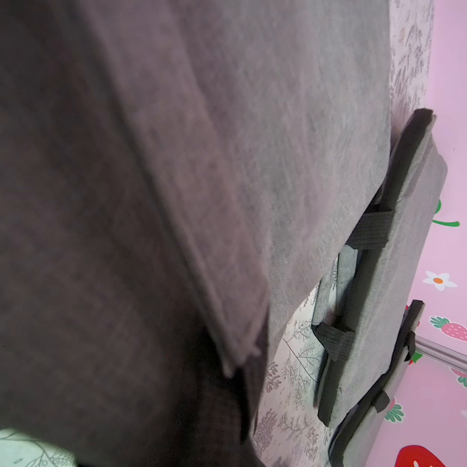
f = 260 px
> With columns numbered from the left edge, is the column shift that would bring the dark strap near 370,234 to the centre positive or negative?
negative
> After mirroring the image top-to-bottom, on which side of the gripper, right or left, would the dark strap near 370,234 sit?
right
